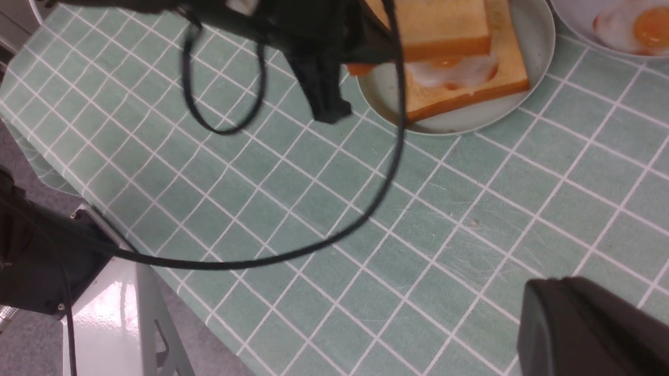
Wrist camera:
Question: What distance is the spot at pixel column 401, row 307 from the camera at?
[A] 66.3cm [B] 43.8cm
Answer: B

Question: Is the spot at pixel column 489, row 324 farther from the camera than the spot at pixel column 76, row 103?
[A] Yes [B] No
Answer: B

Question: please estimate depth for the spot at pixel column 489, row 142
[A] 46.4cm [B] 26.9cm
Answer: A

Question: Is the spot at pixel column 358, row 303 at less than 80cm from the camera?
[A] Yes [B] No
Answer: A

Question: What's the distance from my viewpoint to the spot at pixel column 292, row 312?
[A] 17.5cm [B] 10.7cm [C] 28.9cm [D] 47.5cm
Answer: D

Question: How distant is the spot at pixel column 76, row 103 from the spot at pixel column 489, row 142?
[A] 14.5cm [B] 54.5cm [C] 28.2cm [D] 7.5cm
Answer: B

